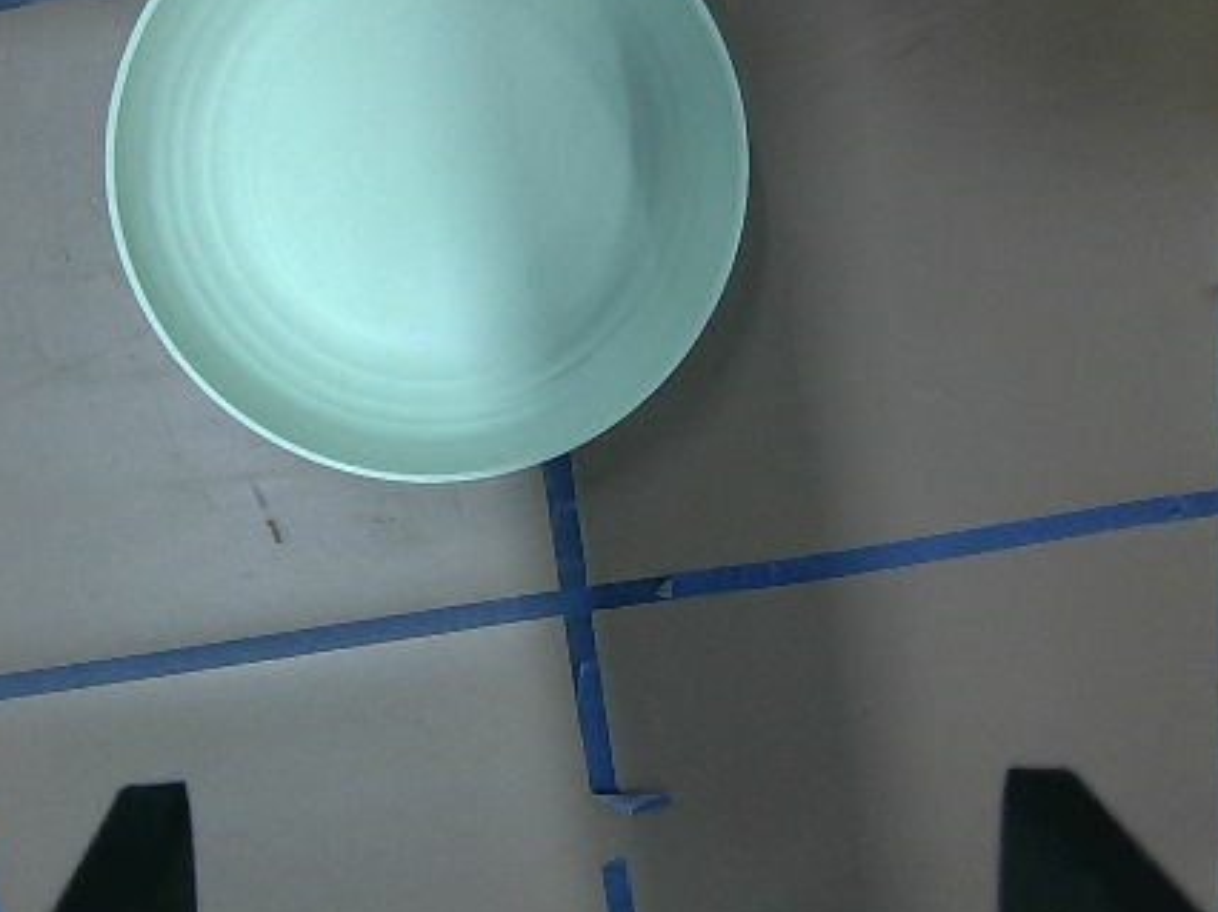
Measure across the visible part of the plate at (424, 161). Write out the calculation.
Actual size ≈ 20.0 cm
Opposite edges: (107, 162), (750, 162)
Size in pixels = 750 - 107 = 643 px
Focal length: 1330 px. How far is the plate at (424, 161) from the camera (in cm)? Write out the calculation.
Distance = focal length × actual size / size in pixels = 1330 × 20.0 / 643 = 41.4 cm
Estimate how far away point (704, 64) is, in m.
0.410
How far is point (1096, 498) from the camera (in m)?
0.479
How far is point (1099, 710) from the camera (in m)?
0.502
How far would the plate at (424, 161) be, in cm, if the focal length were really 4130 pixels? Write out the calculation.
Distance = focal length × actual size / size in pixels = 4130 × 20.0 / 643 = 128.5 cm
